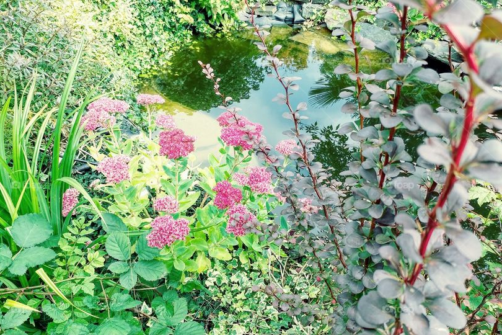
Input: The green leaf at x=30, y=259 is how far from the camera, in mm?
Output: ~781 millimetres
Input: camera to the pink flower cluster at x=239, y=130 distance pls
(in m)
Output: ~0.901 metres
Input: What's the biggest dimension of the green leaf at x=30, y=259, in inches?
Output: ~3.7 inches
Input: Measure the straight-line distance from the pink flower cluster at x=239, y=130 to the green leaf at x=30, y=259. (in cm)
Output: ~49.2 centimetres
